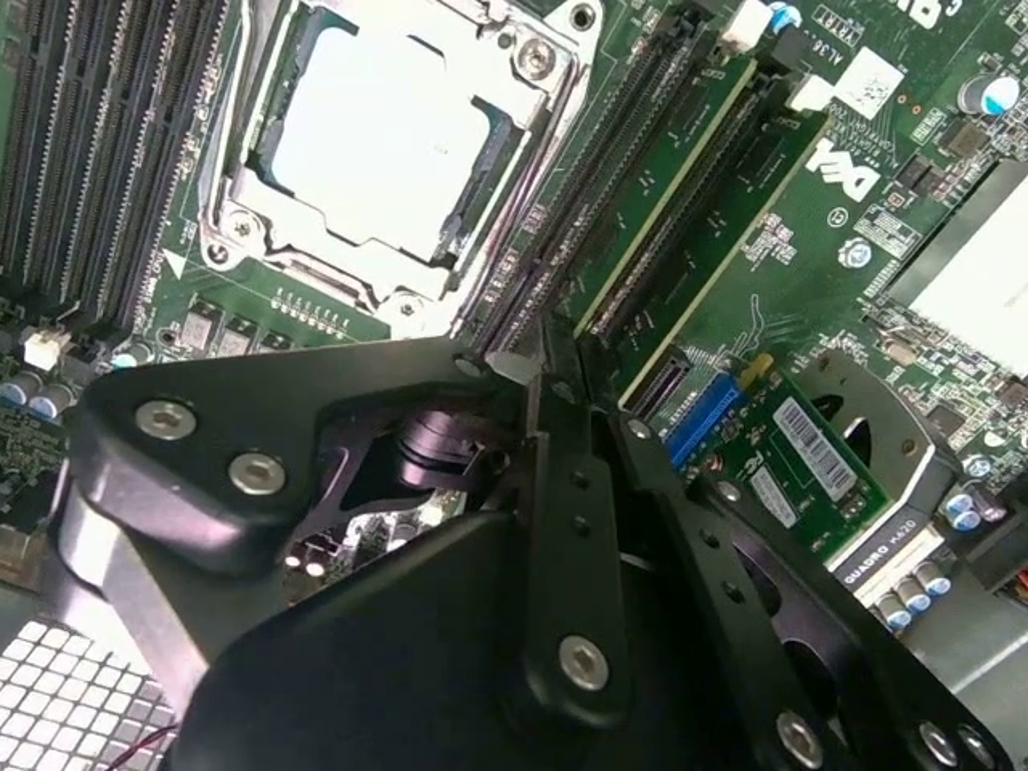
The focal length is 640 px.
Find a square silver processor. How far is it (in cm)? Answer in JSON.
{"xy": [408, 124], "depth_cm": 14.8}
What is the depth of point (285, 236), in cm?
16.3
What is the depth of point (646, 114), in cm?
15.1
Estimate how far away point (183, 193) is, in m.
0.162
